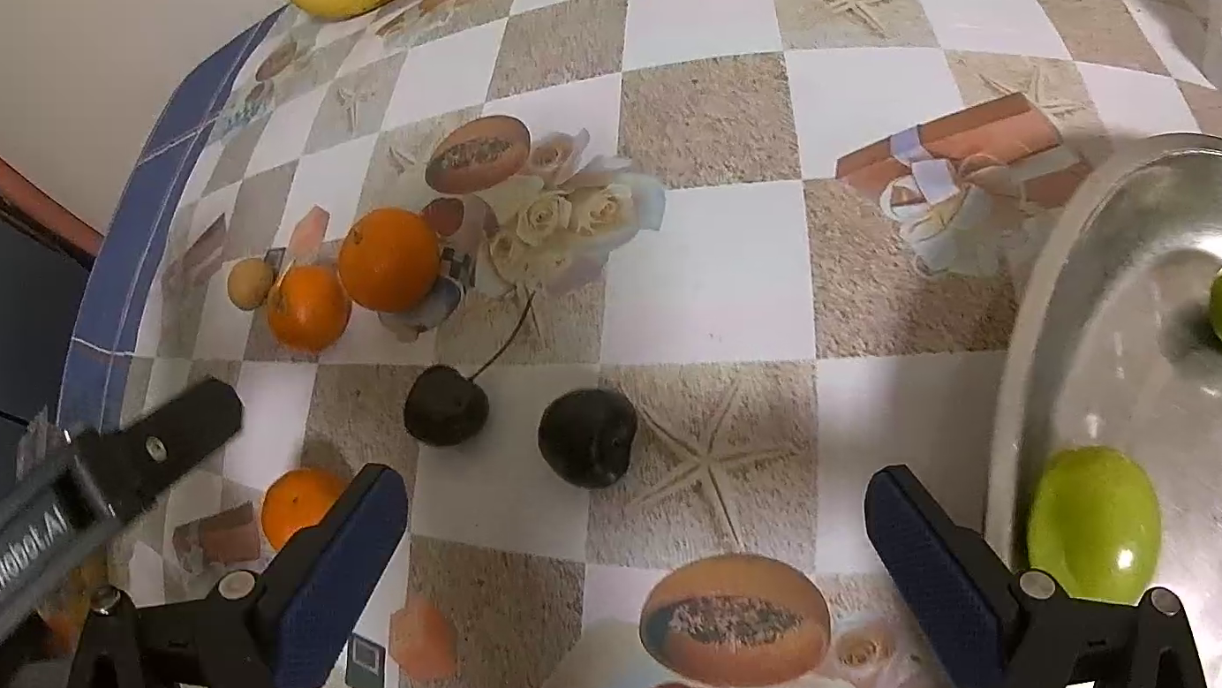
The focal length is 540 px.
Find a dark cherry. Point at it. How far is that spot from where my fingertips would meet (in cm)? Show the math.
Where the fingertips would meet: at (636, 464), depth ~ 12.9 cm
Dark cherry: at (588, 426), depth ~ 14.1 cm
Ahead = object depth - fingertip depth = 14.1 - 12.9 = 1.2 cm
Right of the fingertips ~ -1.3 cm
Down from the fingertips ~ -0.7 cm
Distance = sqrt(ahead**2 + right**2 + down**2) = sqrt(1.2**2 + (-1.3)**2 + (-0.7)**2) = 1.9 cm
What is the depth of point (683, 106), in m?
0.195
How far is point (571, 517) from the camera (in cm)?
15.5
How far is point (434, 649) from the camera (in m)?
0.149
